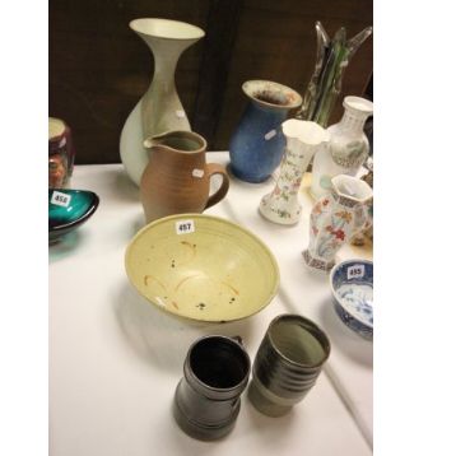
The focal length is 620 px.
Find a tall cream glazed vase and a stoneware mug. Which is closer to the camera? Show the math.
Tall cream glazed vase: pixel (158, 92), depth ≈ 114.6 cm
Stoneware mug: pixel (212, 387), depth ≈ 78.0 cm
Depths: 78.0 < 114.6
Closer to the camera: stoneware mug
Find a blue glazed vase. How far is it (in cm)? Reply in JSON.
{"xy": [261, 130], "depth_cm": 126.8}
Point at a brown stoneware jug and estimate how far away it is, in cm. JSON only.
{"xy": [178, 176], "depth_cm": 103.5}
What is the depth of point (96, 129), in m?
1.328
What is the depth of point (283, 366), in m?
0.830
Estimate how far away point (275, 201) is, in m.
1.226
